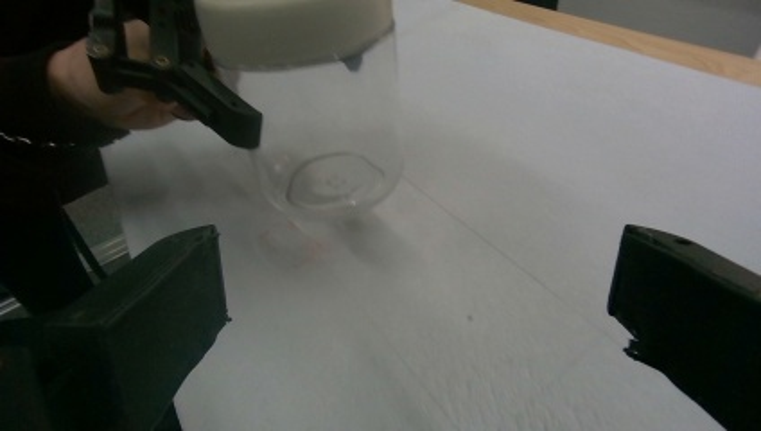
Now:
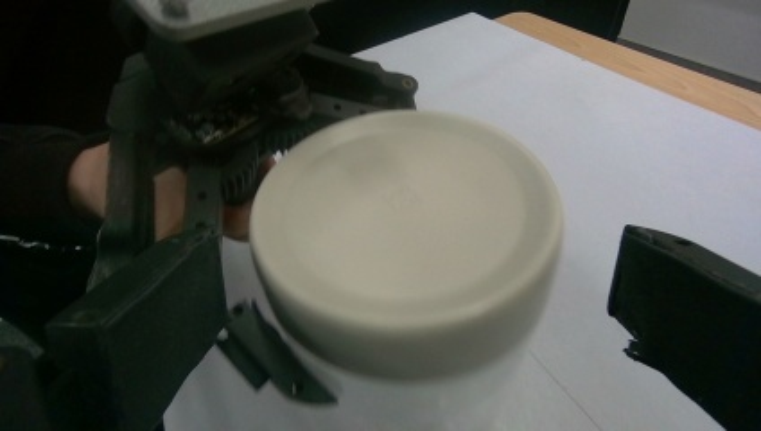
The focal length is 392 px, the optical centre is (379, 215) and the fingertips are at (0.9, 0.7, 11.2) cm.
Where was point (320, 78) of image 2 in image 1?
out of view
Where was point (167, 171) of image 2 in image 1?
[134, 21]
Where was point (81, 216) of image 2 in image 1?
[63, 100]
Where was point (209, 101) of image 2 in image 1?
out of view
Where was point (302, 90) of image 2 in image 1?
out of view
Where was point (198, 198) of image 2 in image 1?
[159, 26]
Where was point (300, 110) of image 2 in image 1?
out of view
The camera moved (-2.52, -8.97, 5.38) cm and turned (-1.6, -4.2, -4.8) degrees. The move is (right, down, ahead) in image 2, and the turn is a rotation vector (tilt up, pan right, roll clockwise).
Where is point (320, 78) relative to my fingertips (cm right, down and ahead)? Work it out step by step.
In image 1: out of view, so can't triangulate
Depth ~ 15.7 cm
Right of the camera = (x - centre x) * depth / focal length = (320 - 379) * 15.7 / 392 = -2.4 cm
Down from the camera = (y - centre y) * depth / focal length = (78 - 215) * 15.7 / 392 = -5.5 cm
Offset = (right, down, depth) - fingertips = (-2.4, -5.5, 15.7) - (0.9, 0.7, 11.2) = (-3.3, -6.2, 4.5) cm
If I closed now, would that point be between the fingertips? no
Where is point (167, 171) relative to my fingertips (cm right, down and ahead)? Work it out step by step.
In image 1: (134, 21)
Lens distortion: small
With the camera's turn undone = (134, 21) rotated by (1.6, 4.2, 4.8) degrees = (186, -3)
Parallax in y = -3 - 171 = -174 px
Pixels from centre = -3 - 215 = -218 px
Depth = (focal length * move down - pixels from centre * move ahead) / parallax = (392 * (-8.97) - (-218) * 5.38) / (-174) = (-3516.24 - (-1172.84)) / (-174) = -2343.4 / (-174) = 13.5 cm
Right of the camera = (x - centre x) * depth / focal length = (167 - 379) * 13.5 / 392 = -7.3 cm
Down from the camera = (y - centre y) * depth / focal length = (171 - 215) * 13.5 / 392 = -1.5 cm
Offset = (right, down, depth) - fingertips = (-7.3, -1.5, 13.5) - (0.9, 0.7, 11.2) = (-8.2, -2.2, 2.3) cm
If I closed now, would that point be between the fingertips? no
